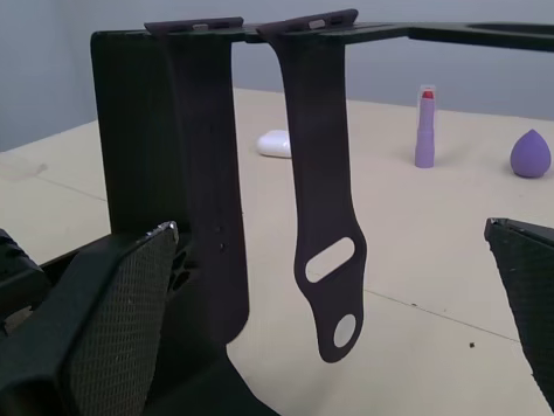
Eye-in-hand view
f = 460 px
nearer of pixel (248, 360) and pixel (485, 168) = pixel (248, 360)
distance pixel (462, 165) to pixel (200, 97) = 39 cm
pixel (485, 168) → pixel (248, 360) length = 31 cm
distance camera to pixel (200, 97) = 12 cm
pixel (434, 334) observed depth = 26 cm
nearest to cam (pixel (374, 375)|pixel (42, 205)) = pixel (374, 375)
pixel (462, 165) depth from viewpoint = 46 cm
